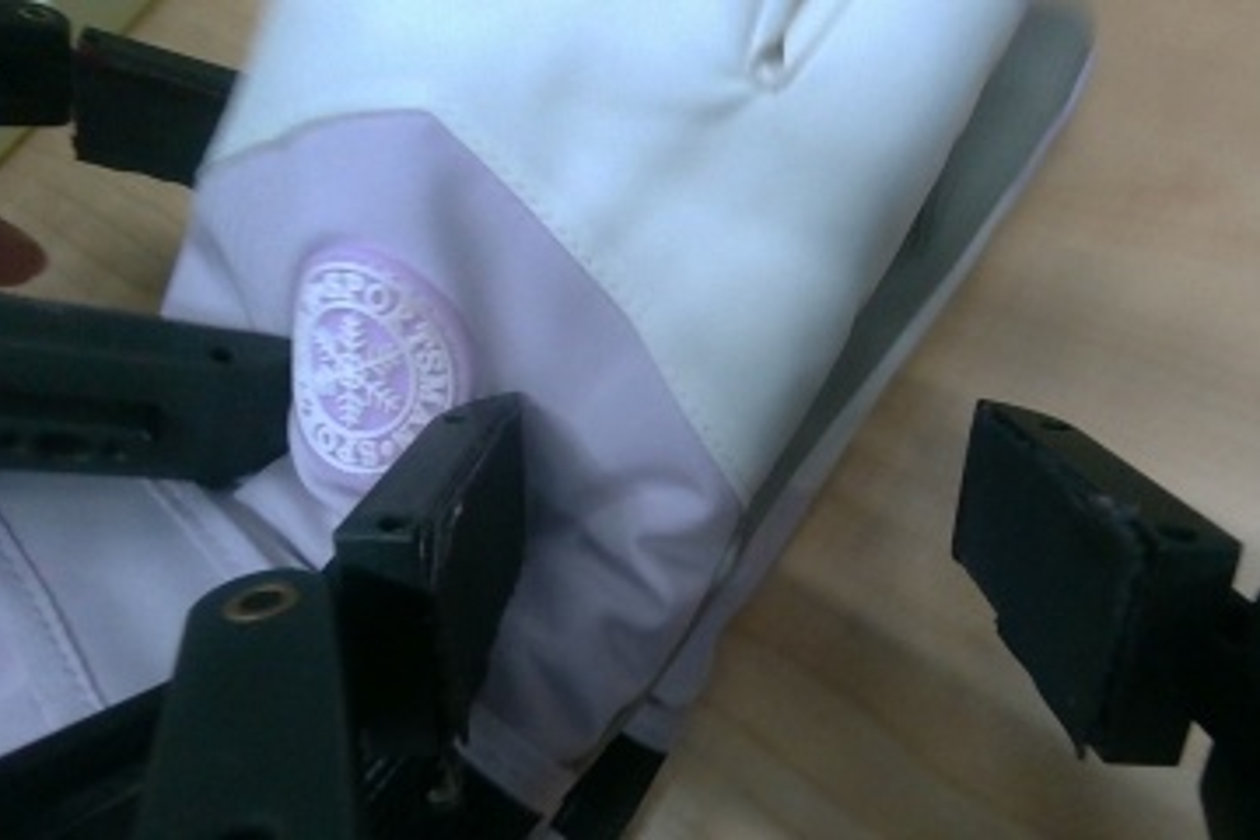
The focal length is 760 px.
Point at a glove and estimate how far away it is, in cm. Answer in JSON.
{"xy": [628, 173], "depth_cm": 8.5}
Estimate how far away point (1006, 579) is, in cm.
8.6
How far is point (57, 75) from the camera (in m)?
0.131
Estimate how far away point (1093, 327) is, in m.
0.134
